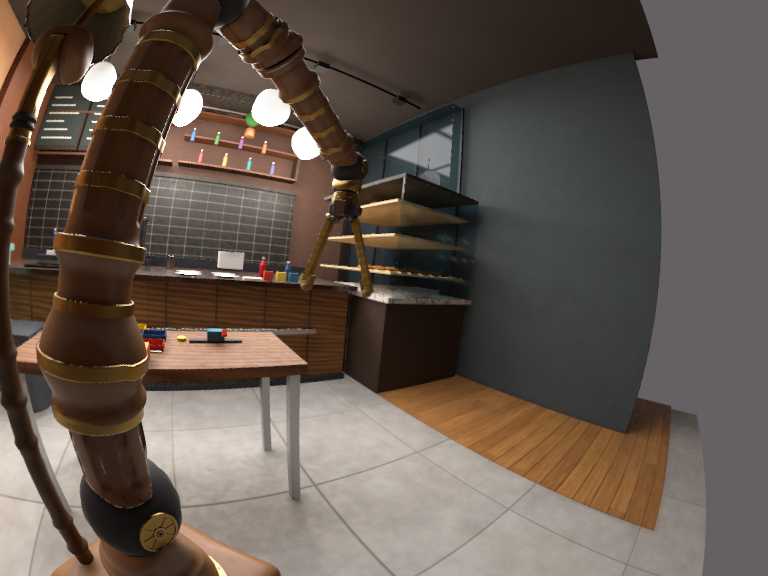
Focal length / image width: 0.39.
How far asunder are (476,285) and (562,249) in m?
1.180

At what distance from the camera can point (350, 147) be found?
644 mm

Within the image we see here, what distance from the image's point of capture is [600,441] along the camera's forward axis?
1.938 metres

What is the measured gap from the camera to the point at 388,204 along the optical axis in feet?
10.202

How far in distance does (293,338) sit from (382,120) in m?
4.118

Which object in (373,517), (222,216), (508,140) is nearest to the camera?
(373,517)

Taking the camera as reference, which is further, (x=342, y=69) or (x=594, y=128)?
(x=342, y=69)

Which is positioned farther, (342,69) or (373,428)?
(342,69)

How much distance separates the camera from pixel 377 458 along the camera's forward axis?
6.015 ft

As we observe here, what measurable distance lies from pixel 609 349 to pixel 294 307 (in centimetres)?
309.7

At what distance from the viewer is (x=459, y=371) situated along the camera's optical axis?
3.729 meters

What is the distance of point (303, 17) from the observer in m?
2.284

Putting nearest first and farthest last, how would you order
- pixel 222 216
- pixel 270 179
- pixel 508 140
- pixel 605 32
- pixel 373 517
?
pixel 373 517 < pixel 605 32 < pixel 508 140 < pixel 222 216 < pixel 270 179

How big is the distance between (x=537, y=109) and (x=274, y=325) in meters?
3.809

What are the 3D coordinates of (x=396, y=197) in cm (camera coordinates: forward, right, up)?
(368.6, 15.7, 113.4)

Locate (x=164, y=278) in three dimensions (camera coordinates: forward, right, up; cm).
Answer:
(205.8, -181.9, 7.9)

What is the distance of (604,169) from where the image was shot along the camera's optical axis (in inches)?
90.23

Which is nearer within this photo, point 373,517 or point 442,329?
point 373,517

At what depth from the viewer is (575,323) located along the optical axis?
101.17 inches

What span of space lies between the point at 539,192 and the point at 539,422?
238.4 cm

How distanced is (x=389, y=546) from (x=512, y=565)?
1.954 ft

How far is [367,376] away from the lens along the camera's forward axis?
3099 millimetres

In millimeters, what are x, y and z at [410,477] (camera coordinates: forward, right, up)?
(1643, 166, -1189)
